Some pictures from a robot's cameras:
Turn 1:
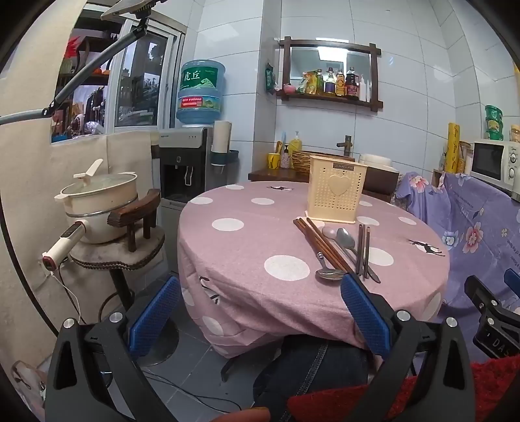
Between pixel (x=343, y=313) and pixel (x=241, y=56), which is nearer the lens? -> Pixel (x=343, y=313)
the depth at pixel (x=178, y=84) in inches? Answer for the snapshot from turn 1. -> 36.0 inches
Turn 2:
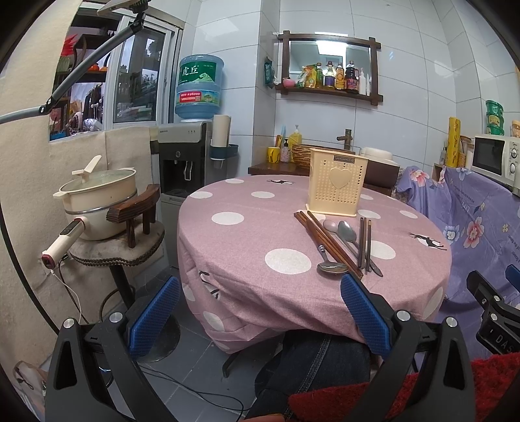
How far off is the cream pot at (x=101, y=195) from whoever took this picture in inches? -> 16.1 inches
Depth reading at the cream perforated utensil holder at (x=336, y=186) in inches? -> 17.8 inches
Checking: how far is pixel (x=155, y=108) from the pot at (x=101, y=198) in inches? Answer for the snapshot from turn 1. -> 33.6 inches
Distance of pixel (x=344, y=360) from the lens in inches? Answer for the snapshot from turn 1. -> 8.4 inches
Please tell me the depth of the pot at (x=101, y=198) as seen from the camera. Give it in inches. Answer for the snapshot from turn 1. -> 16.2 inches
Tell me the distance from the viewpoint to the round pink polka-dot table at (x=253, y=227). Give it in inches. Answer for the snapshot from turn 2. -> 15.6 inches
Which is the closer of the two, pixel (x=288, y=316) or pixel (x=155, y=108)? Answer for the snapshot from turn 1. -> Pixel (x=288, y=316)
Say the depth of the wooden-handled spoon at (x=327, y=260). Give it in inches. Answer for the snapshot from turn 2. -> 11.7 inches
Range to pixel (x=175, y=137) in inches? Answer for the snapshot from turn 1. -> 36.4 inches
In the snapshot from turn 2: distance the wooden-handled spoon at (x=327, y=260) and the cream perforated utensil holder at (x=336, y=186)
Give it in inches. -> 8.8 inches
